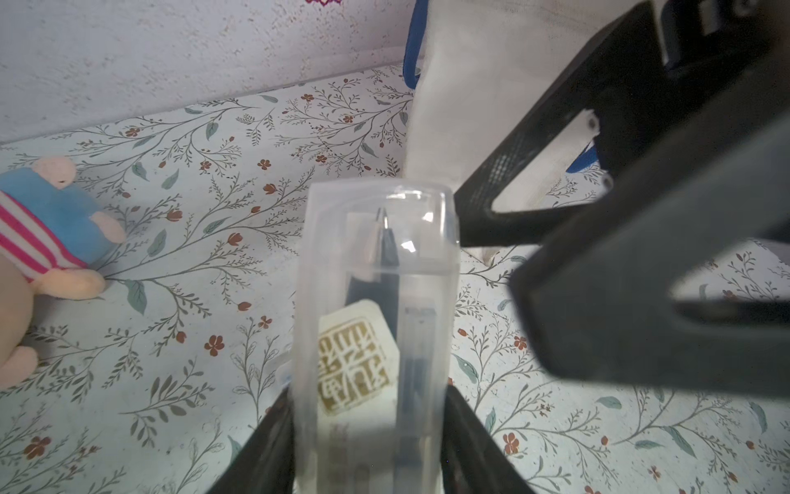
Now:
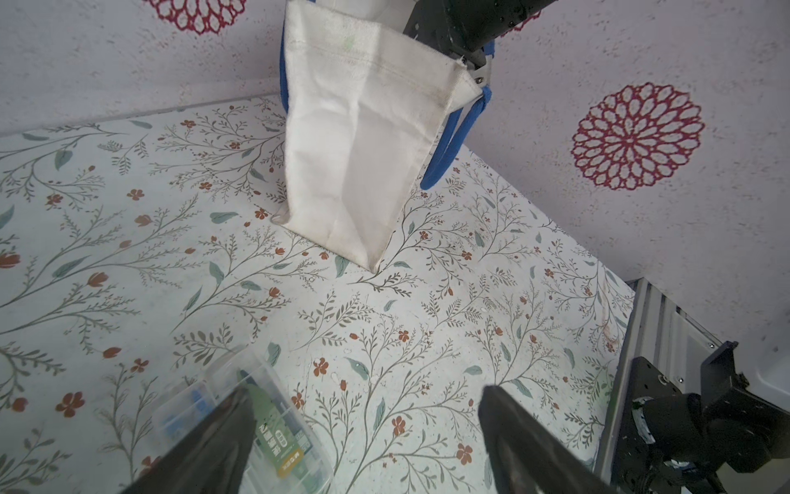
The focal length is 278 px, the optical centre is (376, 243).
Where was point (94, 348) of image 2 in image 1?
[231, 299]
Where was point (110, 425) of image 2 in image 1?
[242, 371]
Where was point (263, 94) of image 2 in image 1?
[375, 65]
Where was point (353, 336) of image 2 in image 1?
[462, 332]
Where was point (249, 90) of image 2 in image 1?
[362, 62]
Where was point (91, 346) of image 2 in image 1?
[229, 297]
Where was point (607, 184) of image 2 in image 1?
out of view
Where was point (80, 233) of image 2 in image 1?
[223, 197]
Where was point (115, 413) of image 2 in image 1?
[246, 361]
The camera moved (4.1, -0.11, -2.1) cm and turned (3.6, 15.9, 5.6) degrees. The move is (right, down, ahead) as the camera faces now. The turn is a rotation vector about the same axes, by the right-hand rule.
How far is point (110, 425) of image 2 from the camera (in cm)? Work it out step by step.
In image 1: (242, 371)
Lens distortion: small, but non-square pixels can throw off triangulation
Estimated depth ≈ 21.6 cm
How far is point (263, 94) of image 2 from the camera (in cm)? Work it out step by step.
In image 1: (375, 65)
Lens distortion: small, but non-square pixels can throw off triangulation
Estimated depth ≈ 51.7 cm
